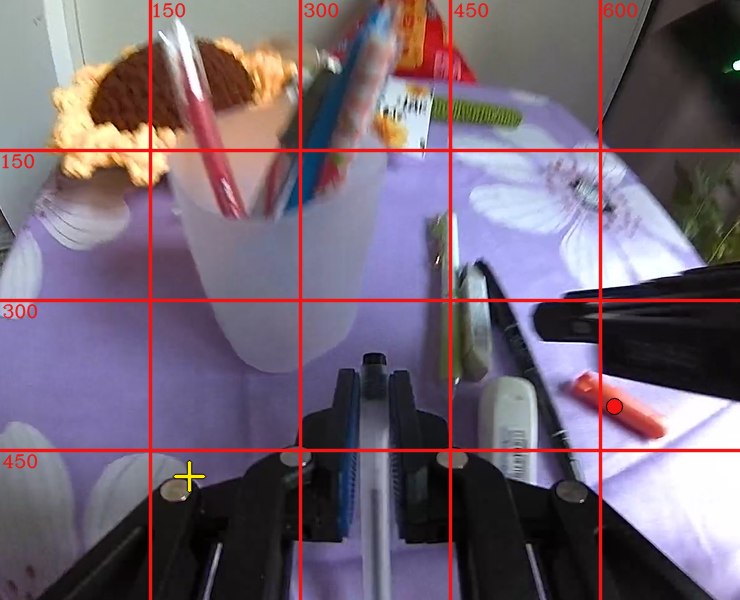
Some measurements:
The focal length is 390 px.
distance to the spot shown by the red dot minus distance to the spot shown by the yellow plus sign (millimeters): 33
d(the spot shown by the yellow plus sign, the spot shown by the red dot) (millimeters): 207
